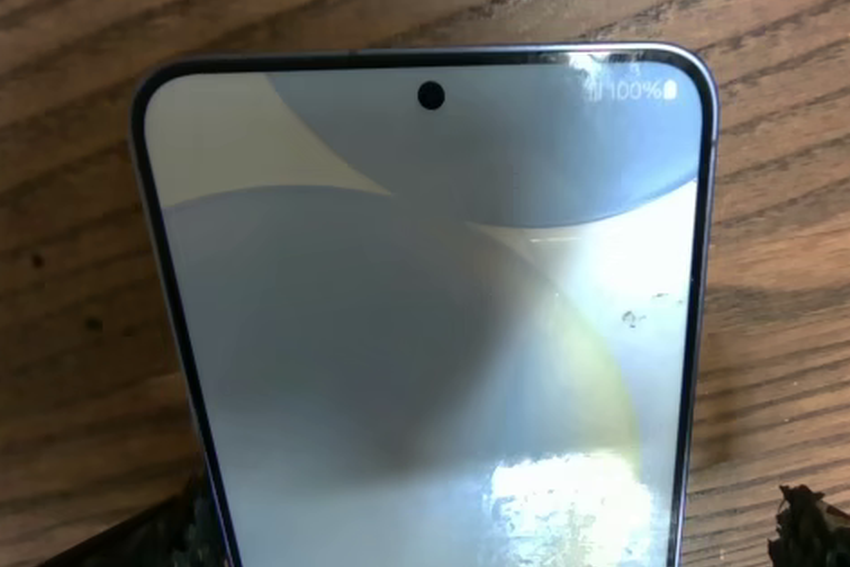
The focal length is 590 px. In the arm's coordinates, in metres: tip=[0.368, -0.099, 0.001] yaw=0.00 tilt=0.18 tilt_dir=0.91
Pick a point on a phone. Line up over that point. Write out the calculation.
Phone: at (427, 207)
Where the gripper would land: (500, 510)
Gap right in the image ≈ -0.011 m
Gap up in the image ≈ 0.050 m
Image right, in the arm's axes = (cos(yaw), sin(yaw)) = (cos(0.00), sin(0.00)) = (1.000, 0.000)
Image up, in the arm's axes = (-sin(yaw), cos(yaw)) = (0.000, 1.000)
Move = gap right * image right + gap up * image up = -0.011 * (1.000, 0.000) + 0.050 * (0.000, 1.000) = (-0.011, 0.050) m
New position = tip + move = (0.368, -0.099) + (-0.011, 0.050) = (0.357, -0.049) m
Distance to move = sqrt((-0.011)^2 + 0.050^2) = 0.051 m
Lined up to begin with (within 0.02 m)? 0.051 >= 0.02, so no
